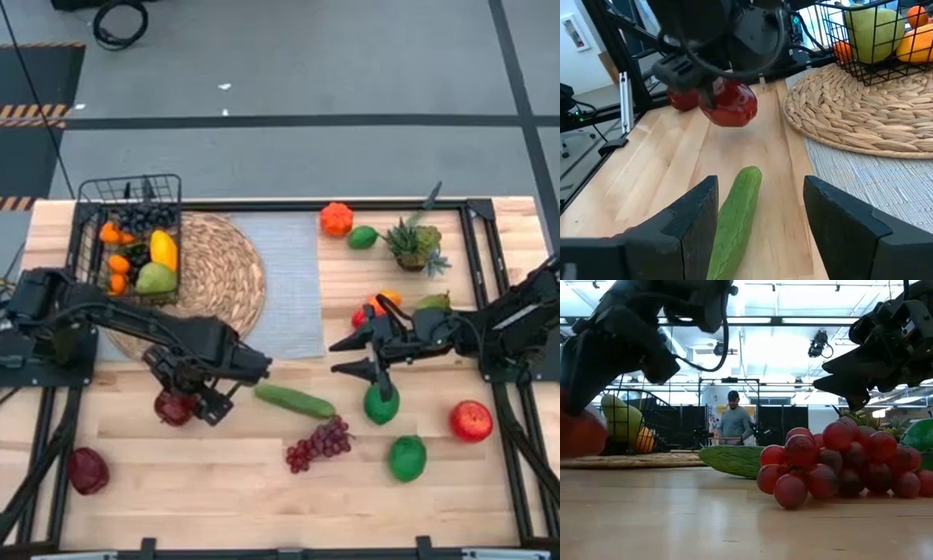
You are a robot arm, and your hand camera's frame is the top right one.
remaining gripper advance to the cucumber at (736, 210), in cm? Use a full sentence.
Counting only the direction the gripper points, the cucumber at (736, 210) is ahead of the jaw tips by 9.9 cm.
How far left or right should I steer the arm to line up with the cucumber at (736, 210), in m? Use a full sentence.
Seen from the wrist camera, the cucumber at (736, 210) is offset from the fingertips by 0.015 m left.
